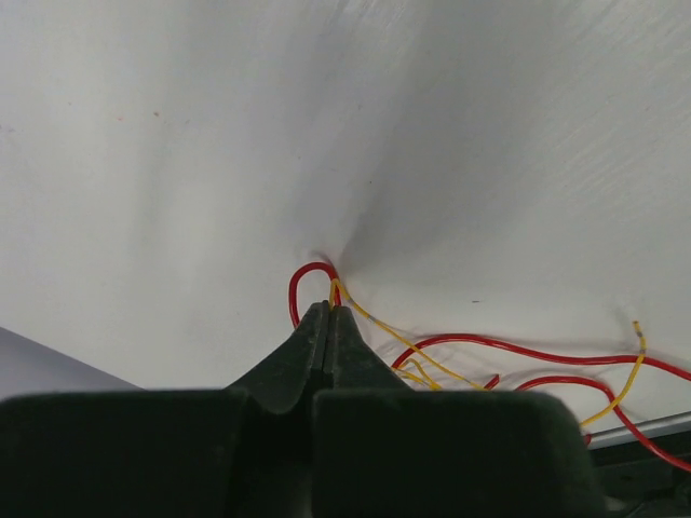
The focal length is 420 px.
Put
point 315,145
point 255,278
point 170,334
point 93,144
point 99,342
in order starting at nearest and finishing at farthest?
point 315,145 < point 93,144 < point 255,278 < point 170,334 < point 99,342

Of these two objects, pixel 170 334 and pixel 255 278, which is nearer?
pixel 255 278

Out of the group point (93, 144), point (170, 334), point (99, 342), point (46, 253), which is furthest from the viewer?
point (99, 342)

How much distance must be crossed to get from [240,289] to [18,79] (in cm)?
10.4

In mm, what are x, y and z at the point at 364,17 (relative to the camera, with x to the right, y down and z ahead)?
(4, -56, 94)

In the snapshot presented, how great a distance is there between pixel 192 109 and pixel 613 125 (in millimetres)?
112

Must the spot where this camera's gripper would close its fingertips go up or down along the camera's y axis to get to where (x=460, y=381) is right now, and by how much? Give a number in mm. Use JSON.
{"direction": "down", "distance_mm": 38}

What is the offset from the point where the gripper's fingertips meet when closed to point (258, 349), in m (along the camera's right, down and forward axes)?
(-0.042, 0.028, 0.074)

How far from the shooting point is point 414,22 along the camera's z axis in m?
0.093

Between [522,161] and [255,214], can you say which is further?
[255,214]

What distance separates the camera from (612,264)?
0.128 metres

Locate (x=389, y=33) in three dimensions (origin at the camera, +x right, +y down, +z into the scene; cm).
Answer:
(0.9, -5.3, 9.6)

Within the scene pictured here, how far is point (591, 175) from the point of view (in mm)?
109

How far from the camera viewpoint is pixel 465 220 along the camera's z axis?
0.129 metres

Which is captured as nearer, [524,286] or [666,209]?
[666,209]

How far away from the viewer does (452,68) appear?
0.098 metres

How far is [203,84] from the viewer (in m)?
0.117

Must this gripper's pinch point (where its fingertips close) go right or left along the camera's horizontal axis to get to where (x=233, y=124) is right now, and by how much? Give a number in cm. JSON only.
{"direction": "left", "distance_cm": 2.8}

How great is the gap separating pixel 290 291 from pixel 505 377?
10.2 centimetres

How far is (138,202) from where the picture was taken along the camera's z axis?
160 millimetres

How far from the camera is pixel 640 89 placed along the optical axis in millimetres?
91

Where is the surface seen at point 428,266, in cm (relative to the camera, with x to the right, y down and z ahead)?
(2.8, 0.0, 14.7)

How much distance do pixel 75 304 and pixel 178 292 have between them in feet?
0.277

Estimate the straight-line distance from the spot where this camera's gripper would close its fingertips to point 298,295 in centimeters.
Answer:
3.3

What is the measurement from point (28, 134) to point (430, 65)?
0.141 meters

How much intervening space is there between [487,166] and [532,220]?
2.3cm

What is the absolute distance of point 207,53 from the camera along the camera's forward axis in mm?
110
